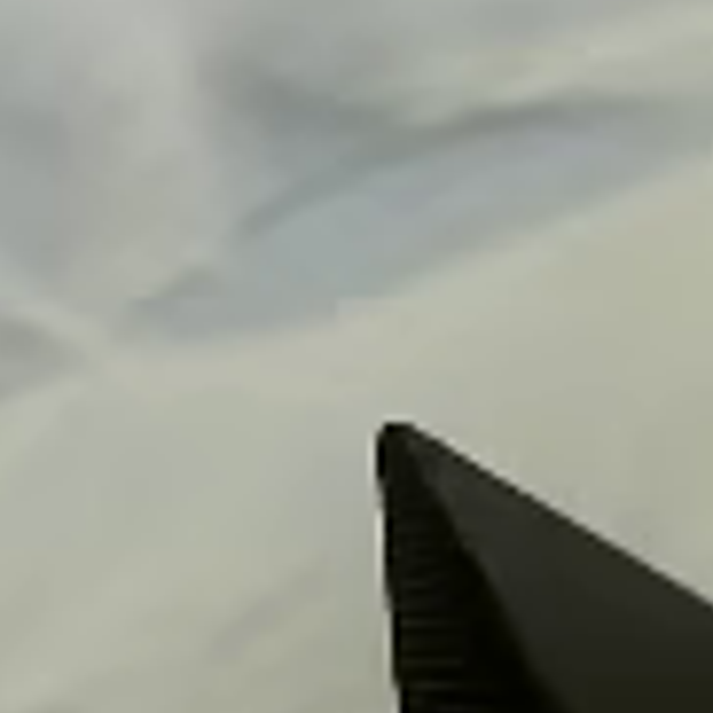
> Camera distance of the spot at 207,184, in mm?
251 millimeters
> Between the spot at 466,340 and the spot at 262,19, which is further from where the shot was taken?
the spot at 466,340
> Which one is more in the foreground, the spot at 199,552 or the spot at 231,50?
the spot at 231,50
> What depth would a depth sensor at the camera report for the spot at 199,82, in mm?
238 millimeters
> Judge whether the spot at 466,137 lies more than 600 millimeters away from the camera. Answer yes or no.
no
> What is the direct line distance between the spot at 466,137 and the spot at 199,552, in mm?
82 millimeters
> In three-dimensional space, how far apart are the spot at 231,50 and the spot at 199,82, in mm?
6 millimeters
